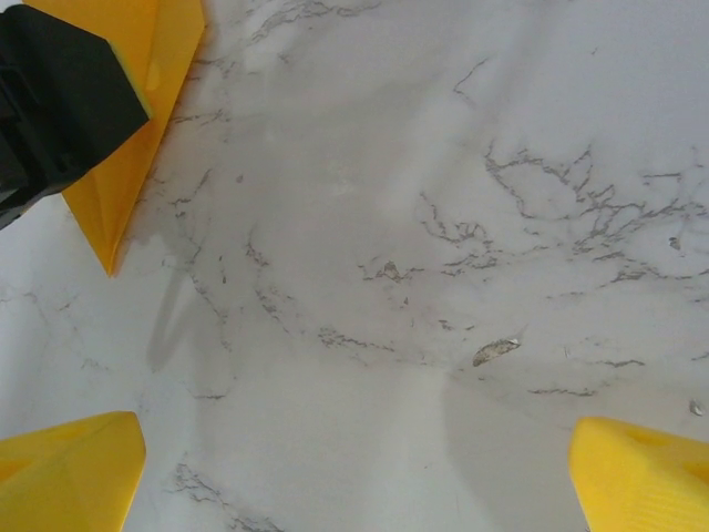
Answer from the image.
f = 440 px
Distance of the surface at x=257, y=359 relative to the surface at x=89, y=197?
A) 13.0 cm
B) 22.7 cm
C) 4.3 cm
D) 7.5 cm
A
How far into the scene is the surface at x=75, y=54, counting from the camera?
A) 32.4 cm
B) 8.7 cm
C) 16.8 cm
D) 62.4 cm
C
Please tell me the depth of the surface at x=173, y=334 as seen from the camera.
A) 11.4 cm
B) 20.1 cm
B
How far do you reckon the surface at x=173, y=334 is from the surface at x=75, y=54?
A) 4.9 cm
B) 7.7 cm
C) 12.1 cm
C
